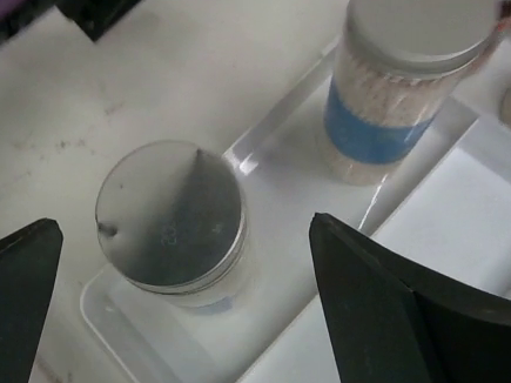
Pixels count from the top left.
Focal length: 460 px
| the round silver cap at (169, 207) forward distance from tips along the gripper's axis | 1.9 centimeters |
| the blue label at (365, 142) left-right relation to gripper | right |
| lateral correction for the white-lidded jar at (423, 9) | right |
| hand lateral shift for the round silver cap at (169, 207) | 0.6 centimeters left |
